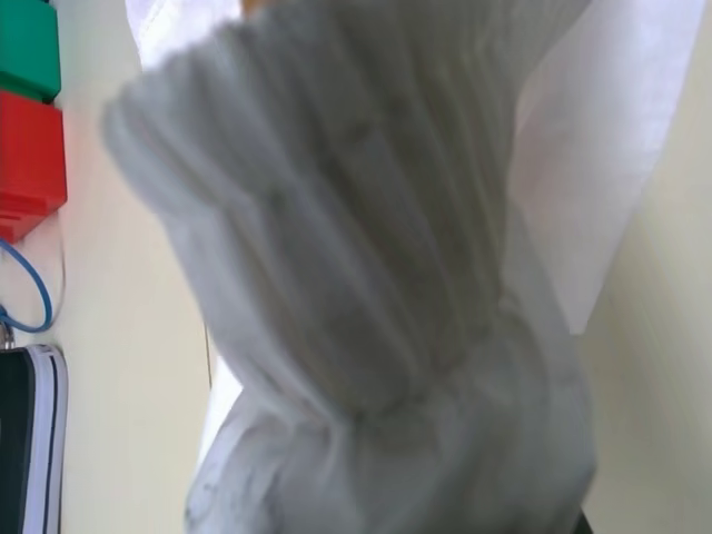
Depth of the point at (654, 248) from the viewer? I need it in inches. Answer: 5.1 inches
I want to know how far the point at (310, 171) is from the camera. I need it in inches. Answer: 4.1 inches
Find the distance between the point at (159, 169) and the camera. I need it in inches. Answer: 4.3 inches
